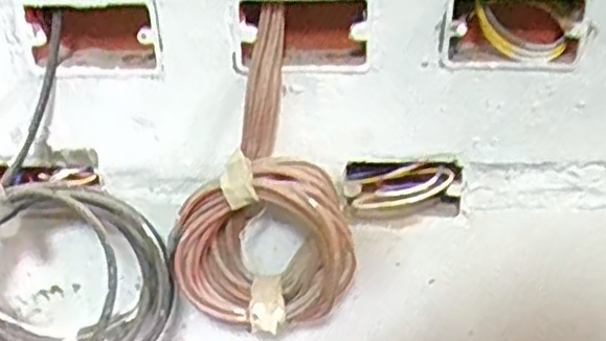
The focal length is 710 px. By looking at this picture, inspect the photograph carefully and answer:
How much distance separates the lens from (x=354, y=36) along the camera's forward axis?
20.98 inches

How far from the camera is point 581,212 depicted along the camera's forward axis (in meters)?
0.588

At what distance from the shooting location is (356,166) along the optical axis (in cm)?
58.7

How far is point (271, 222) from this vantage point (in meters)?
0.614

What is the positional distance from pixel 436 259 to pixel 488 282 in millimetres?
54

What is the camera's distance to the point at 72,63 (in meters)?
0.562

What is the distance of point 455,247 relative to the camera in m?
0.618

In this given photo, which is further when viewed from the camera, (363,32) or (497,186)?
(497,186)

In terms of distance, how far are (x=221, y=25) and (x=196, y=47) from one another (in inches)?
1.03

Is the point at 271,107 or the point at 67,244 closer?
the point at 271,107

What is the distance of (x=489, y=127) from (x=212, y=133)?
0.722ft

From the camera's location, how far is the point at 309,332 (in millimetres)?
659

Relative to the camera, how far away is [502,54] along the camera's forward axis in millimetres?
543

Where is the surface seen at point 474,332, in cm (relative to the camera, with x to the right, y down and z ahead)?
(15.9, 14.9, 65.6)

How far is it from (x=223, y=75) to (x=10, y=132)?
0.600ft

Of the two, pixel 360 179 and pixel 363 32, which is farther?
pixel 360 179

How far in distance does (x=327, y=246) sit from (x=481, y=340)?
0.210 metres

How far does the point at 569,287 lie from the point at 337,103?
27.1 cm

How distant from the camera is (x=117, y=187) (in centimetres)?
60.0

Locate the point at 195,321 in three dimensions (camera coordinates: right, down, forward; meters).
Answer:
(-0.100, 0.140, 0.659)

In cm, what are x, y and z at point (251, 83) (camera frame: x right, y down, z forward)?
(-3.9, -6.7, 54.7)
